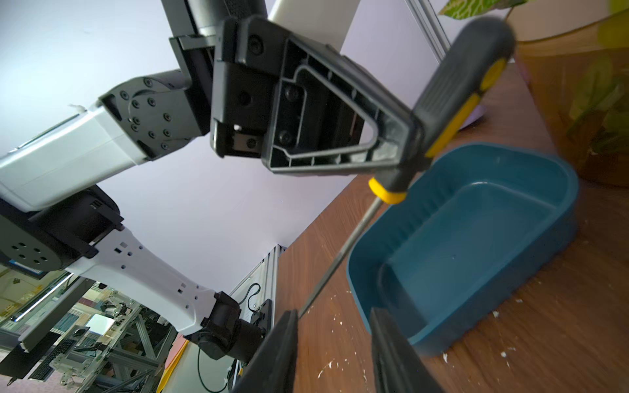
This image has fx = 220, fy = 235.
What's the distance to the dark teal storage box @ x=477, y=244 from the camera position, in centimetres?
27.3 centimetres
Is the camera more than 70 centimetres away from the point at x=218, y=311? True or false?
false
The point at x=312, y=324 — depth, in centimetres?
40.7 centimetres
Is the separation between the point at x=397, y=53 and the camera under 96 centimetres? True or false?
true
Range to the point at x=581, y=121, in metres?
0.203 metres
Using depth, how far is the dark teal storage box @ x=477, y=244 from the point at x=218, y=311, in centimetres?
44.0 centimetres
